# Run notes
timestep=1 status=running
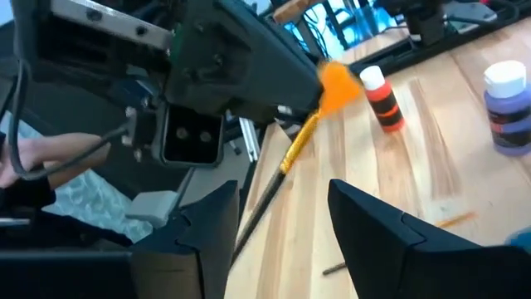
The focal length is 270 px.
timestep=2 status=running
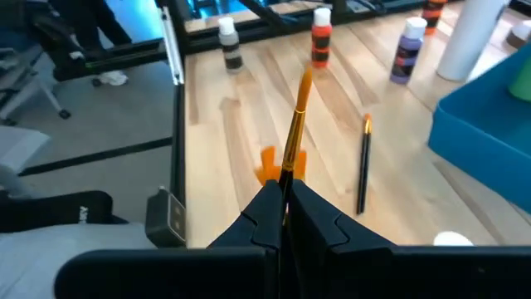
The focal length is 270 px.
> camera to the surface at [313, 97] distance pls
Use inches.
17.9
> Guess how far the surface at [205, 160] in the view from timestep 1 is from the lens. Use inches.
7.3
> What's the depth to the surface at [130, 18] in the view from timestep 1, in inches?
4.9
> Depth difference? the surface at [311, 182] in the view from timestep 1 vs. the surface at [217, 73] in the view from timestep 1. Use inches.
11.3
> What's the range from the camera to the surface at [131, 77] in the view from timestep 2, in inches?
83.2
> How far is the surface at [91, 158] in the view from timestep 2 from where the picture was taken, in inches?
61.2
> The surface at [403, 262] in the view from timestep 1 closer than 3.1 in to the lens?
Yes
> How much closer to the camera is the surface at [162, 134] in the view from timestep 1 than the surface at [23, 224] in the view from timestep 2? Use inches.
17.5
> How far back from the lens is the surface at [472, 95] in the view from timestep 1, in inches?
14.2
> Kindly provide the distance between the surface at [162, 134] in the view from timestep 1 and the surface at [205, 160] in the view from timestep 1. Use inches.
1.3
